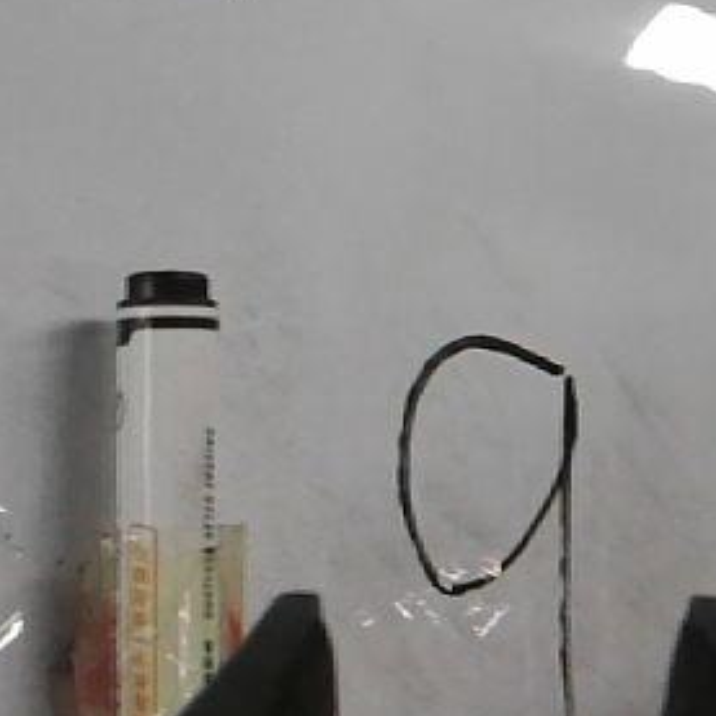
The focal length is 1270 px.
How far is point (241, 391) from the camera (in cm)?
22.3
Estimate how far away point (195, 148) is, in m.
0.219
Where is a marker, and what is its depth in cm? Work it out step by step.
Pixel: (166, 311)
Opposite edges: (117, 516), (215, 516)
Size in the image = 215 - 117 = 98 px
Actual size: about 1.6 cm
Depth = focal length * actual size / size in the image = 1270 * 1.6 / 98 = 20.7 cm
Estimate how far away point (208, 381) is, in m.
0.204
